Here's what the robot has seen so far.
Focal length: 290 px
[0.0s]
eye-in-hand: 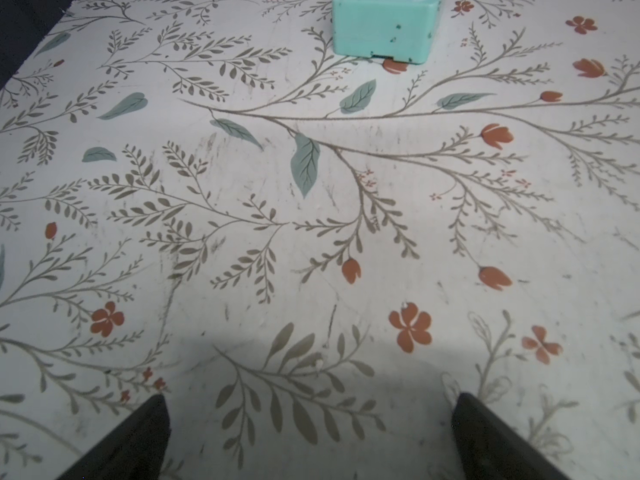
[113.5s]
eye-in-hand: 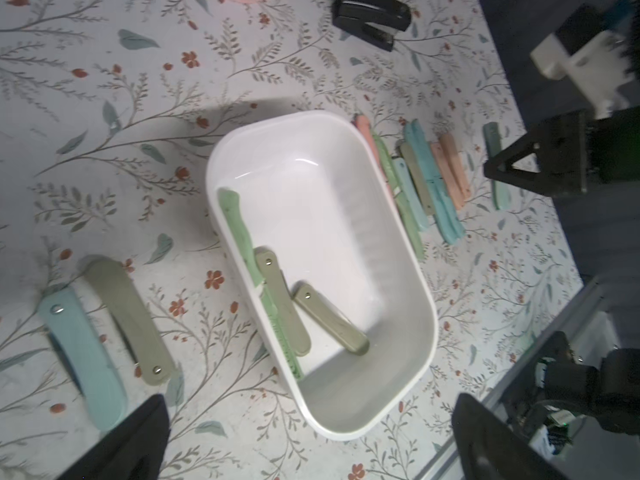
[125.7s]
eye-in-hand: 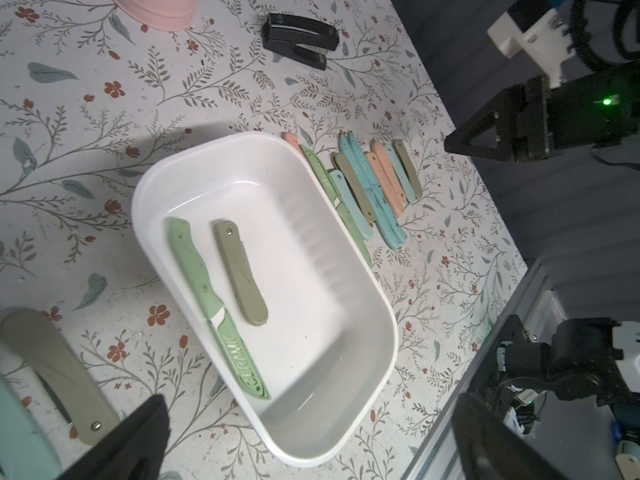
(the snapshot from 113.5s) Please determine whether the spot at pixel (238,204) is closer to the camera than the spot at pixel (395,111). Yes.
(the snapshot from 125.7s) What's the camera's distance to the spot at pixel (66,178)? 22.7 cm.
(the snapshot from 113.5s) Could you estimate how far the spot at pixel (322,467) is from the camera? 27.2 cm.
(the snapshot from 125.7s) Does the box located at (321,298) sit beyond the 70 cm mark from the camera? No.
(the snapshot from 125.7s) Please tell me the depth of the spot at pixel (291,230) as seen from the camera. 32.8 cm.
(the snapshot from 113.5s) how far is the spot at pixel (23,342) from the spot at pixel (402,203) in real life 38.0 cm.
